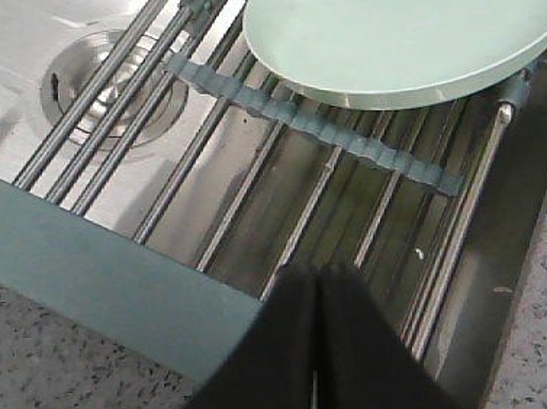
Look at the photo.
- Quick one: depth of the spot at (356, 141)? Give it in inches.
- approx. 15.5 inches
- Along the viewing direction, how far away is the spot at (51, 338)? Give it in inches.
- approx. 10.9 inches
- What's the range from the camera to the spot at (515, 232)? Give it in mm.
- approx. 299 millimeters
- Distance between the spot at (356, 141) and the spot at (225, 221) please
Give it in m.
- approx. 0.084 meters
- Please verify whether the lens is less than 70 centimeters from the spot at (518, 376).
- yes
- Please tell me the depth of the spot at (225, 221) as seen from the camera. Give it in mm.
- approx. 380 millimeters
